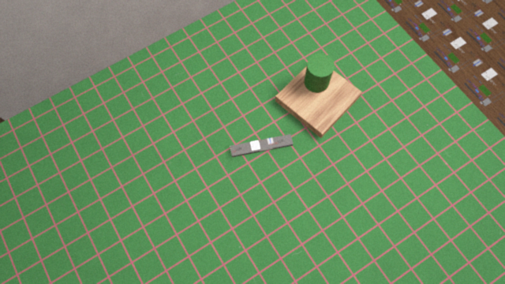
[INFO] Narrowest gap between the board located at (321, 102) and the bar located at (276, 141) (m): 0.025
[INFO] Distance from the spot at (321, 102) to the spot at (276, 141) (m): 0.082
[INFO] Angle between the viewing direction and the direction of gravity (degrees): 21
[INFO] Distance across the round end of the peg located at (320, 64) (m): 0.035
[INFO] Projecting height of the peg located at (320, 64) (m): 0.044
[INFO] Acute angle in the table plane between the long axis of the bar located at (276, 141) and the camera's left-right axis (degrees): 11
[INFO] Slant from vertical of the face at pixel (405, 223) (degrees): 90
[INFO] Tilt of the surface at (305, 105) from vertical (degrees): 90
